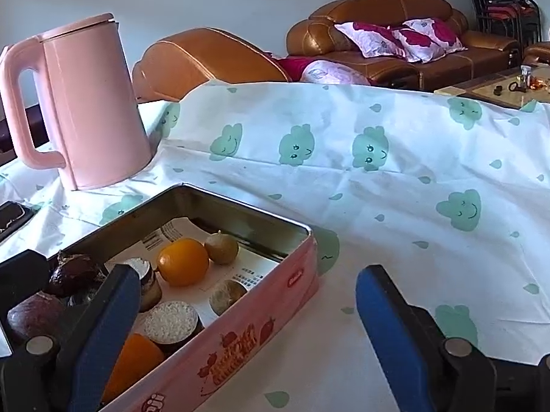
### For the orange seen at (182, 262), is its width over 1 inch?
Yes

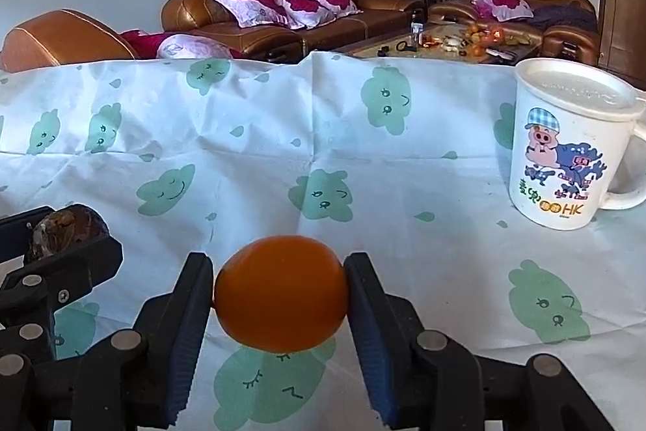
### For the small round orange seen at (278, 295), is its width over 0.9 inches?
Yes

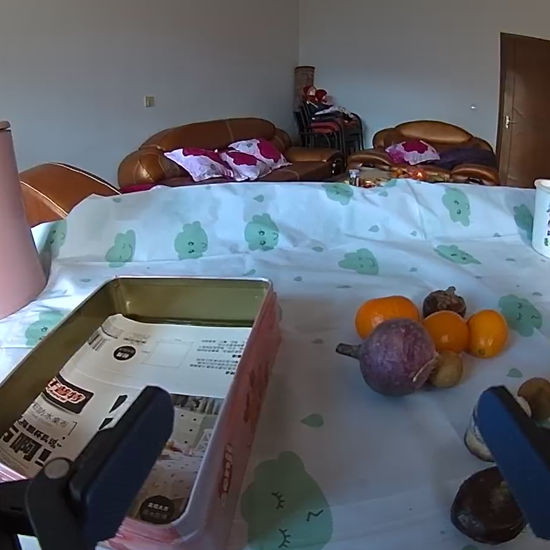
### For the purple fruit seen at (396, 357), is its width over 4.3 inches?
No

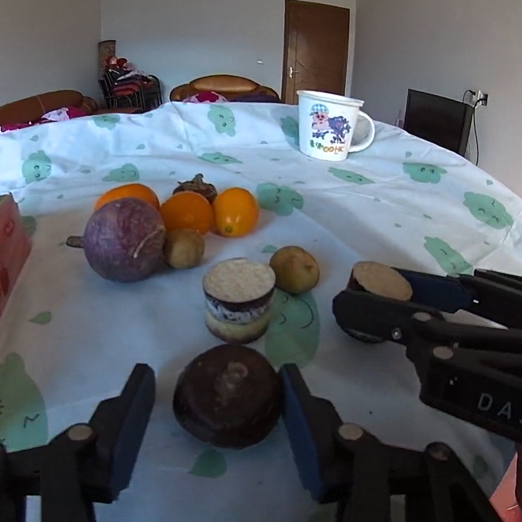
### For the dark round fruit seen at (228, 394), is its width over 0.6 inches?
Yes

